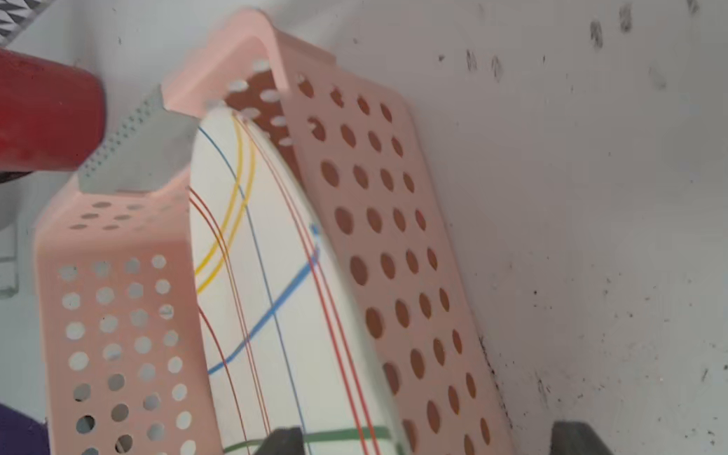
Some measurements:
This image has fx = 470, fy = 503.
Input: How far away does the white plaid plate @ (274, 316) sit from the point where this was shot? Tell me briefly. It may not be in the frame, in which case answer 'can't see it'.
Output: It's about 15.6 cm away.
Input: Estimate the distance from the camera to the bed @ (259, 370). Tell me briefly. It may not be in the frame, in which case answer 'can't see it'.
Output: can't see it
